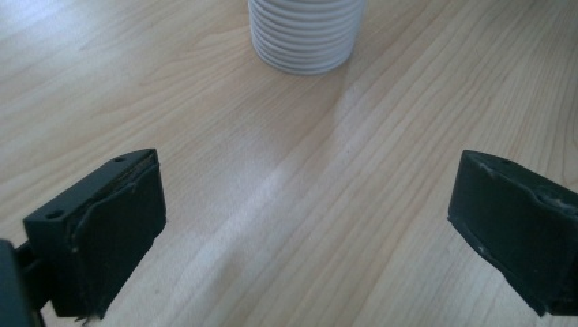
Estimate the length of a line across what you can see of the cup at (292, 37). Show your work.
Physical span ≈ 6.5 cm
Edges: (252, 37), (355, 37)
Span in pixels = 355 - 252 = 103 px
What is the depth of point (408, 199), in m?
0.158
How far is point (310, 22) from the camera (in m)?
0.160
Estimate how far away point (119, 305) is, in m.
0.132
